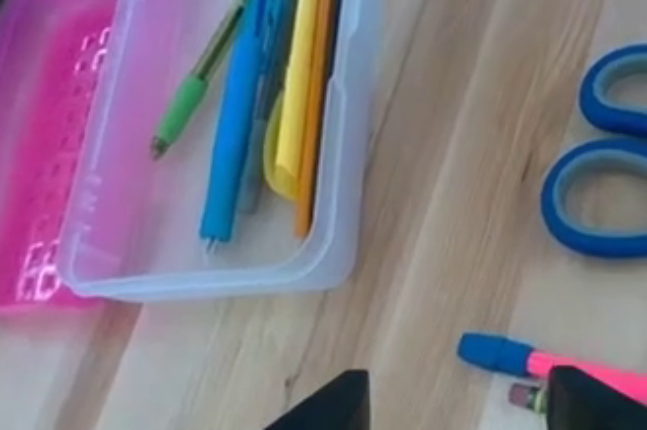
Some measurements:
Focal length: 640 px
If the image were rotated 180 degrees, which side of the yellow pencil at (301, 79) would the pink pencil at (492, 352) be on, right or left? left
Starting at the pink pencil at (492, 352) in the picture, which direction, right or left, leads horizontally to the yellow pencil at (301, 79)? left
